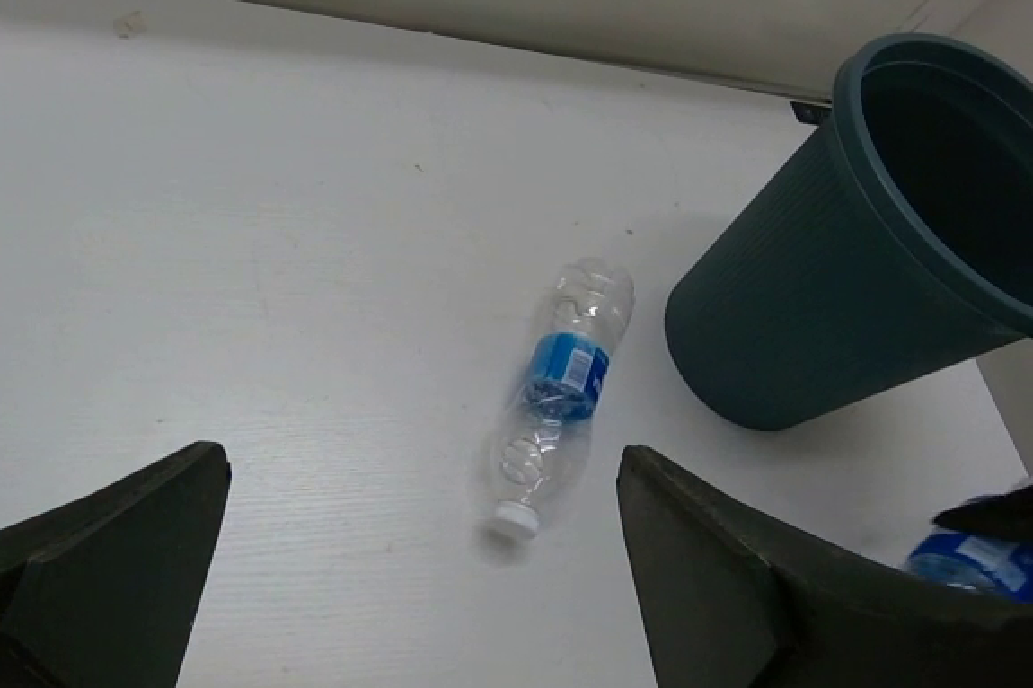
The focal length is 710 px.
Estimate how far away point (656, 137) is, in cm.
72.0
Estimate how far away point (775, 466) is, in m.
0.59
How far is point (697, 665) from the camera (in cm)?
10.2
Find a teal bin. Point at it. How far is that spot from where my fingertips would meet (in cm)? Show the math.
Where the fingertips would meet: at (419, 460), depth: about 14.9 cm
Teal bin: at (875, 266), depth: about 40.6 cm
Forward = object depth - fingertip depth = 40.6 - 14.9 = 25.7 cm
Right of the fingertips: about 25.6 cm
Down from the fingertips: about -8.3 cm
Distance = sqrt(forward^2 + right^2 + down^2) = sqrt(25.7^2 + 25.6^2 + (-8.3)^2) = 37.2 cm
